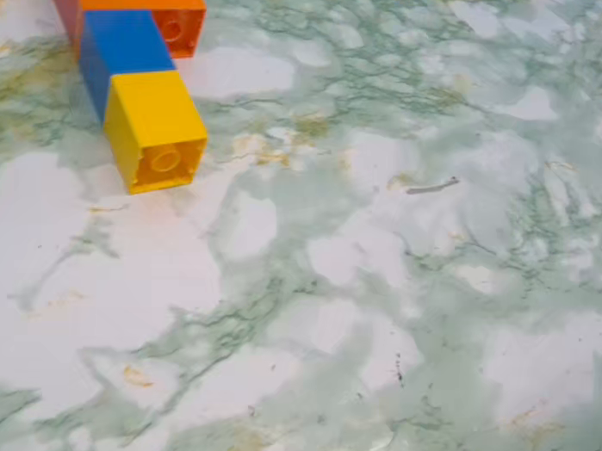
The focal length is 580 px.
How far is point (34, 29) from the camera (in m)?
0.296
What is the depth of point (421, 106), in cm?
37.8
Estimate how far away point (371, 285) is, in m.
0.285
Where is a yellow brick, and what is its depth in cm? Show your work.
Pixel: (157, 131)
Edges: (109, 138), (200, 119)
Apparent span = sqrt((200 - 109)^2 + (138 - 119)^2) = 93 px
Physical span ≈ 4.2 cm
Distance from the camera = focal length * physical span / apparent span = 580 * 4.2 / 93 = 26.2 cm
